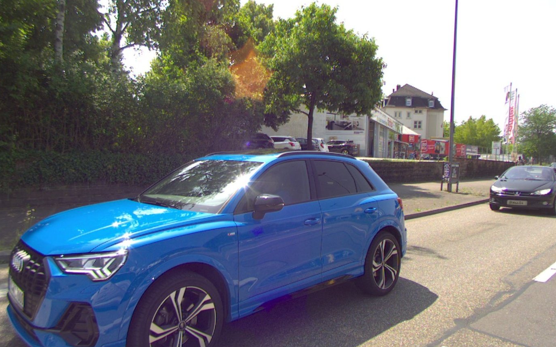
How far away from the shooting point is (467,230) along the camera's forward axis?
9.04 m

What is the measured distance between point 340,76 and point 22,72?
1316 cm

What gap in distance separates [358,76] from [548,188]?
9.03 metres

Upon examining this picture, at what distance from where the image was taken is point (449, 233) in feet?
27.8

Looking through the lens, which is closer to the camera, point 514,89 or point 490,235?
point 490,235

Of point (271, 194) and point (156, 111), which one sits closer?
point (271, 194)

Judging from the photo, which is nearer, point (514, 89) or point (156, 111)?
point (156, 111)

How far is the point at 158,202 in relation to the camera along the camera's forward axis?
3.46m

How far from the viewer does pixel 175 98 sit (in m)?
12.1

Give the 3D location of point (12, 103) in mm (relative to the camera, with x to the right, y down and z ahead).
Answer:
(-6741, -1705, 9639)

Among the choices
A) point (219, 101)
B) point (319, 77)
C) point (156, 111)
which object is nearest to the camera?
point (156, 111)

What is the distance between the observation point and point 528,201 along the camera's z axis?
12201 mm

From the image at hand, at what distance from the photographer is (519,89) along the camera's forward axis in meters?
40.6

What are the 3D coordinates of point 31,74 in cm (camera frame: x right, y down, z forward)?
(-638, -246, 987)

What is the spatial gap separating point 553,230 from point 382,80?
1390 centimetres

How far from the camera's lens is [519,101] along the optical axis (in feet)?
133

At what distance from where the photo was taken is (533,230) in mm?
9298

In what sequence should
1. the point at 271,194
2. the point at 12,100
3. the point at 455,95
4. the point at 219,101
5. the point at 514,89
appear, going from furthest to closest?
the point at 514,89 → the point at 455,95 → the point at 219,101 → the point at 12,100 → the point at 271,194

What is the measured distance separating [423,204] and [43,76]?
11.3m

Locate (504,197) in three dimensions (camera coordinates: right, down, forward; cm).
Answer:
(663, 67, 1263)

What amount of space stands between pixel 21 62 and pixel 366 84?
13.9 m

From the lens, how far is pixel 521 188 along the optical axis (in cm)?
1239

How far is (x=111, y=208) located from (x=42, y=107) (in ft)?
26.9
